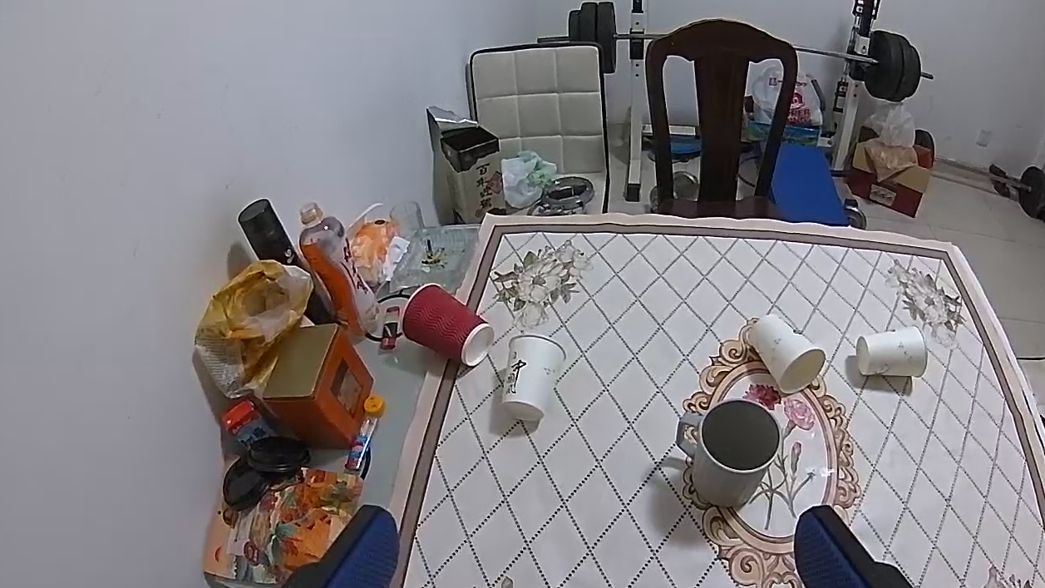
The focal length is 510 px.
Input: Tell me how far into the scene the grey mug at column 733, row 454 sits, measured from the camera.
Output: 500 millimeters
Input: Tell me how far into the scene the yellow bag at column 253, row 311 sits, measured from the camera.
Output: 560 millimeters
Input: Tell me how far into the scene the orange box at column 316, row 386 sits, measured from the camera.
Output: 535 millimeters
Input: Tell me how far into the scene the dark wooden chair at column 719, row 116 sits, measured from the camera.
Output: 1264 millimeters
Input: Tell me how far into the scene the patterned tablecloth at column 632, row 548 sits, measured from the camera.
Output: 518 millimeters
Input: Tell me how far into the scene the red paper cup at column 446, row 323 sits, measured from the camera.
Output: 650 millimeters
